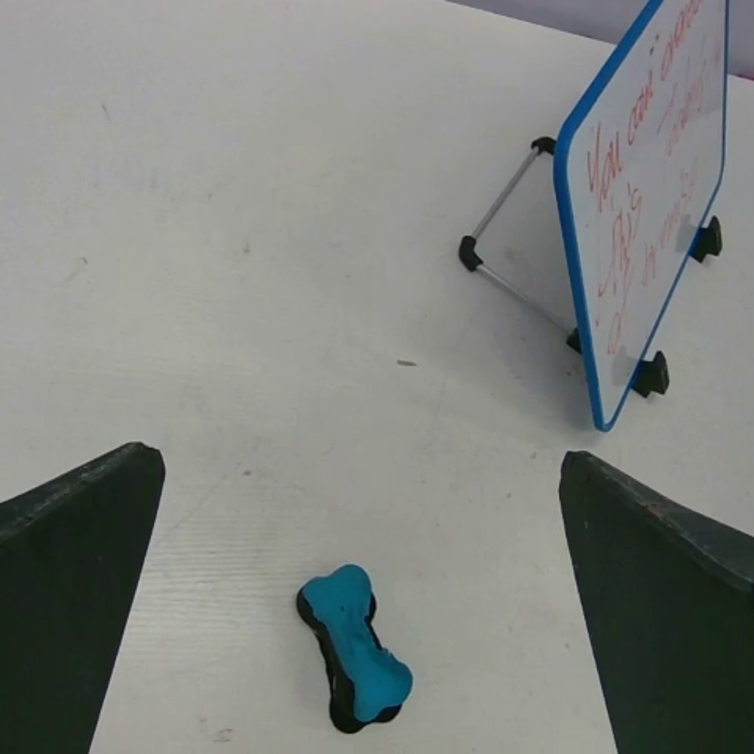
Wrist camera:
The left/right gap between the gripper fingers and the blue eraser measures 1.8 cm left.
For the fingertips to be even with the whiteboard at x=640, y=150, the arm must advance 26.3 cm.
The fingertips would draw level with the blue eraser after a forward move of 5.2 cm.
